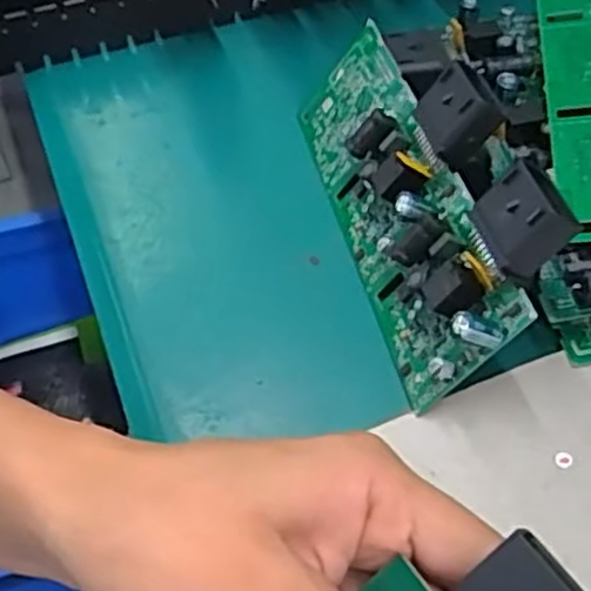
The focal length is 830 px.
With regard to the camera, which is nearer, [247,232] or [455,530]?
[455,530]

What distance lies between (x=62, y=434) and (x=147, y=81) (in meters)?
0.263

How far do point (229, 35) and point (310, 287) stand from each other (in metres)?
0.190

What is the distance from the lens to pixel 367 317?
33.9 centimetres

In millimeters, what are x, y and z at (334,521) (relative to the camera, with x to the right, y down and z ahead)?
(10, 57, 211)

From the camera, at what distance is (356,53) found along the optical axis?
1.272ft

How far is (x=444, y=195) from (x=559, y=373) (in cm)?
8.0

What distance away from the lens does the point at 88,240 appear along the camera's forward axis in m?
0.381

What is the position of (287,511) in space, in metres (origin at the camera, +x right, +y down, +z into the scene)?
(-0.002, 0.054, 0.208)

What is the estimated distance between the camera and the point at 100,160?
407mm

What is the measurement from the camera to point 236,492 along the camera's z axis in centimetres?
21.0

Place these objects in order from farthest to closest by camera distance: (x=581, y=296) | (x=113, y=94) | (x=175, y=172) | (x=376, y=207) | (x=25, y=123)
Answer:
(x=25, y=123) > (x=113, y=94) > (x=175, y=172) > (x=376, y=207) > (x=581, y=296)

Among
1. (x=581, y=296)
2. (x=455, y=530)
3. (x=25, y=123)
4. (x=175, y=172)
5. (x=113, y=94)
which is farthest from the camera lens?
(x=25, y=123)

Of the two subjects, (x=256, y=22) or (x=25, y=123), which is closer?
(x=256, y=22)

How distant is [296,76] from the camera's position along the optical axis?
0.445m

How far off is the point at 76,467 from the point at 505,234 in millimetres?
153

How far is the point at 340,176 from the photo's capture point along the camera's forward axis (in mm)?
376

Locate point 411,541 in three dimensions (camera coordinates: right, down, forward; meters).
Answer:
(0.030, 0.063, 0.212)

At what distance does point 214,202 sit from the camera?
0.386 m

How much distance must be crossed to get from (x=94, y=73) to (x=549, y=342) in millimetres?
287

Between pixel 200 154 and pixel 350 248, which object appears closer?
pixel 350 248

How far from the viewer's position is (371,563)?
0.219 meters

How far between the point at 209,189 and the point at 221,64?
10.4 centimetres
